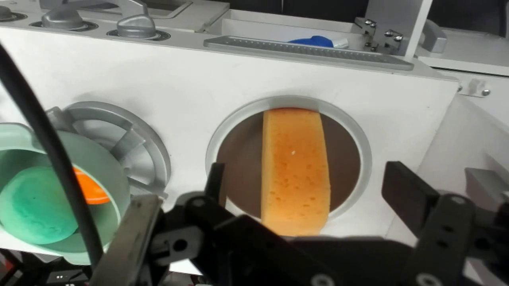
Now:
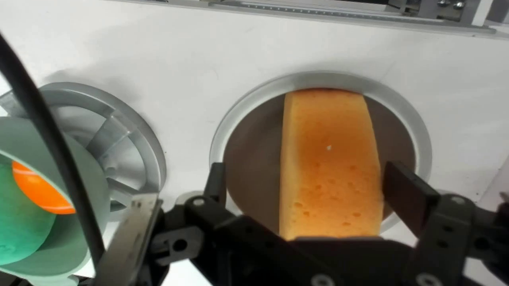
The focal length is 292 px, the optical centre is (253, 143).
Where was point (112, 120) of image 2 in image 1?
[132, 132]
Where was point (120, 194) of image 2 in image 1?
[135, 189]
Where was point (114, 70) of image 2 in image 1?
[131, 93]
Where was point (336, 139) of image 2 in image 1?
[298, 146]
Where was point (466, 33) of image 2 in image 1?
[388, 70]
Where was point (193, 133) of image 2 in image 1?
[192, 140]
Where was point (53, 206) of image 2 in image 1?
[89, 198]
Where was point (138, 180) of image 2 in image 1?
[148, 177]
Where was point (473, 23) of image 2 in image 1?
[406, 53]
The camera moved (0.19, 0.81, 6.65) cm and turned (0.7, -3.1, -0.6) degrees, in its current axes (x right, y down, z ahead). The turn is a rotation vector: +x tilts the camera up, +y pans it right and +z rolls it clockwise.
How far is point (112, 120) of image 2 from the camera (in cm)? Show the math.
In image 1: (132, 132)
Lens distortion: small
With the camera's turn undone = (132, 132) rotated by (-0.7, 3.1, 0.6) degrees = (150, 135)
Disparity in x = 150 - 112 = 38 px
Pixels from centre = 150 - 253 = -103 px
Depth = (focal length × move right - pixels from centre × move ahead) / disparity = (292 × 0.19 - (-103) × 6.65) / 38 = (55.48 - (-684.95)) / 38 = 740.43 / 38 = 19.5 cm
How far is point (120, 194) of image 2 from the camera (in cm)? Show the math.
In image 1: (135, 189)
Lens distortion: small
With the camera's turn undone = (135, 189) rotated by (-0.7, 3.1, 0.6) degrees = (152, 191)
Disparity in x = 152 - 120 = 32 px
Pixels from centre = 152 - 253 = -101 px
Depth = (focal length × move right - pixels from centre × move ahead) / disparity = (292 × 0.19 - (-101) × 6.65) / 32 = (55.48 - (-671.65)) / 32 = 727.13 / 32 = 22.7 cm
